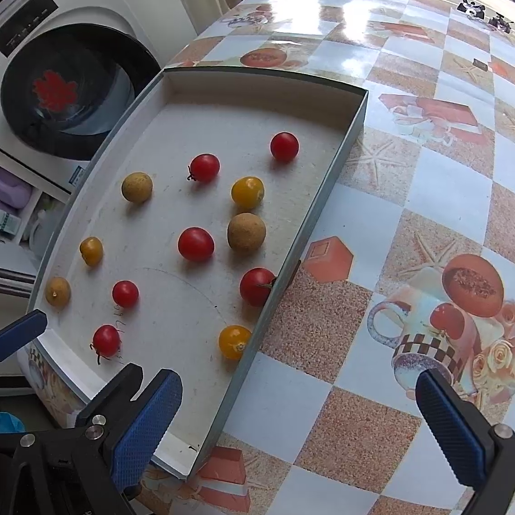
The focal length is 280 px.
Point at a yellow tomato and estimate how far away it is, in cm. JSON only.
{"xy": [234, 342], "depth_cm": 15.5}
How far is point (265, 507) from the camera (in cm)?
15.5
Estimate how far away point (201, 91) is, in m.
0.212
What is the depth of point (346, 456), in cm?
15.8
